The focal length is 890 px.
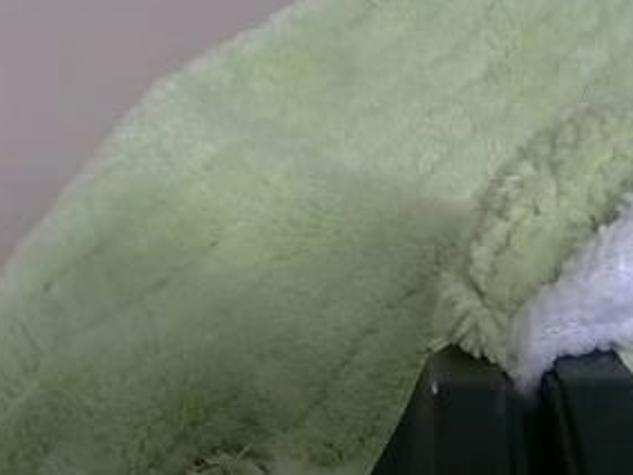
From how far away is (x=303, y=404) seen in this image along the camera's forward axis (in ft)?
0.40

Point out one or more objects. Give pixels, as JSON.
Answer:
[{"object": "towel", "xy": [352, 193]}]

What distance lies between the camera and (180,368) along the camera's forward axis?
121 millimetres

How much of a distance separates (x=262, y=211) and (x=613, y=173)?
0.204 ft

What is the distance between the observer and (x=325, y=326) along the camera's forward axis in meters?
0.13

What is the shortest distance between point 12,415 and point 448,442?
0.07 meters

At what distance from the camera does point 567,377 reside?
73 millimetres

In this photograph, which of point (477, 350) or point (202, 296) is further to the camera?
point (202, 296)

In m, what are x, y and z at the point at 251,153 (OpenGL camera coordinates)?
(-0.010, 0.013, -0.143)

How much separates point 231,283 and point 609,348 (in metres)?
0.07

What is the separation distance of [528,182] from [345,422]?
0.147 feet

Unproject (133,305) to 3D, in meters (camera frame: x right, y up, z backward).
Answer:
(-0.025, -0.010, -0.125)

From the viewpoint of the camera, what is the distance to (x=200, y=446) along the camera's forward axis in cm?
11.7

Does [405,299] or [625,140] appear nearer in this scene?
[625,140]

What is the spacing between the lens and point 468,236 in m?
0.09

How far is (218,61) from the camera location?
0.530 feet

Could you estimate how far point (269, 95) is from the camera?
0.16 m
